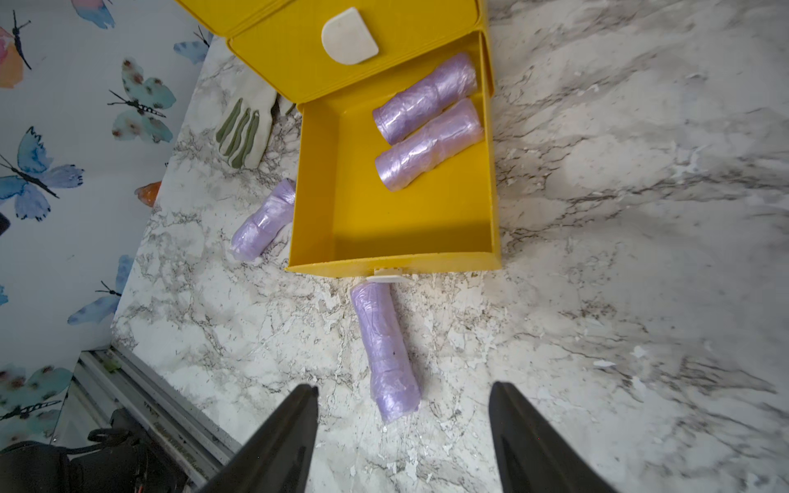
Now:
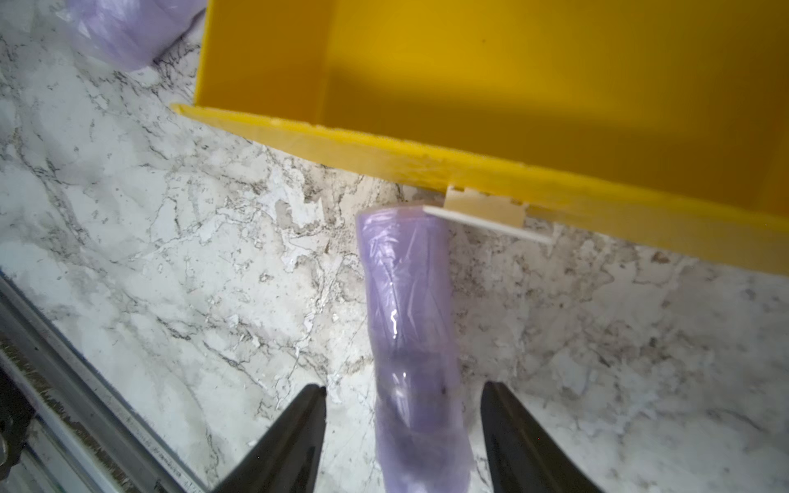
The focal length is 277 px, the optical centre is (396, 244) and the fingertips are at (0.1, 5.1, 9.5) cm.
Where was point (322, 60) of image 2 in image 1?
[331, 234]
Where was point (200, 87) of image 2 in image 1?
[289, 261]
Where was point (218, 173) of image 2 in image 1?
[290, 296]
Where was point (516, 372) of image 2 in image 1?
[435, 347]
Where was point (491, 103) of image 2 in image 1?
[394, 233]
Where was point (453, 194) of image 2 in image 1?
[376, 271]
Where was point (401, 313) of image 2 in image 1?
[371, 325]
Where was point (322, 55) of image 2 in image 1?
[331, 232]
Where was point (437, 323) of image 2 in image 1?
[385, 324]
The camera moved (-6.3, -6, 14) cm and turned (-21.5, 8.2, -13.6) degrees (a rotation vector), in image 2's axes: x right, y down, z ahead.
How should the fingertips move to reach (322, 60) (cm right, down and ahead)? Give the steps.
In image 1: (331, 234)
Lens distortion: small, but non-square pixels can throw off triangulation
Depth by eye ≈ 12.7 cm
Right of the camera ≈ -3.4 cm
Down from the camera ≈ -7.9 cm
From the fingertips = (right, down, depth) − fingertips = (-3.4, -7.9, 12.7) − (0.1, 5.1, 9.5) = (-3.5, -13.0, 3.2) cm
If I closed now, would that point be between the fingertips? no
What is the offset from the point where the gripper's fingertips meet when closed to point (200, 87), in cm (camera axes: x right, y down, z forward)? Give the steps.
In image 1: (289, 261)
Lens distortion: small
Without the rotation = (289, 261) rotated by (21.5, -8.2, 13.6) degrees = (243, 117)
Shift in x = 243 − 200 = 43 px
Pixels from centre = 243 − 396 = -153 px
Depth = (focal length × move right − pixels from centre × move ahead) / shift = (277 × (-6.3) − (-153) × 14) / 43 = (-1745.1 − (-2142)) / 43 = 396.9 / 43 = 9.2 cm
Right of the camera ≈ -6.6 cm
Down from the camera ≈ -4.9 cm
From the fingertips = (right, down, depth) − fingertips = (-6.6, -4.9, 9.2) − (0.1, 5.1, 9.5) = (-6.7, -10.0, -0.3) cm
If I closed now, would that point be between the fingertips? no
